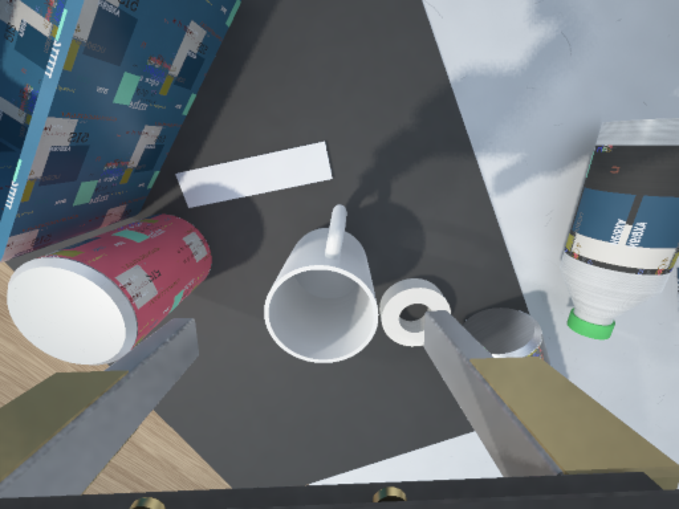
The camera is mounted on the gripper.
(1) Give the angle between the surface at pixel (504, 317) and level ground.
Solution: 90 deg
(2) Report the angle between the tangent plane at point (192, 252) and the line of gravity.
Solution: 0 deg
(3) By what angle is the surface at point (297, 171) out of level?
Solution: 0 deg
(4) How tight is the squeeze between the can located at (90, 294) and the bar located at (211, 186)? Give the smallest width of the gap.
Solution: 1.2 cm
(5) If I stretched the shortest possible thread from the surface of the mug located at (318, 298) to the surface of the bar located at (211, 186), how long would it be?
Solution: 2.9 cm
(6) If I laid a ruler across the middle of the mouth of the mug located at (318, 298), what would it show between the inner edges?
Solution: 6.9 cm
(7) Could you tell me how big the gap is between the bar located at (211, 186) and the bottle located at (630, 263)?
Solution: 19.4 cm
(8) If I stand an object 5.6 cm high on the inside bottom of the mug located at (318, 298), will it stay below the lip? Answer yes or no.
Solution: Yes
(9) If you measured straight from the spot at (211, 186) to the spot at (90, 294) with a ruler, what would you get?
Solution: 11.9 cm
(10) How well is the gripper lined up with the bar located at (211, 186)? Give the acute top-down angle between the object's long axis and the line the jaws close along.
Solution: 10 deg
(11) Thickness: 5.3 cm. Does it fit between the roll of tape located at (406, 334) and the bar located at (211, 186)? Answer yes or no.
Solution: Yes
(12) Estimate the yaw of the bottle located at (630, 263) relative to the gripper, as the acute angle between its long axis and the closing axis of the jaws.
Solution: 89 deg
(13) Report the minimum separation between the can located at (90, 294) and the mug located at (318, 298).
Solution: 7.1 cm
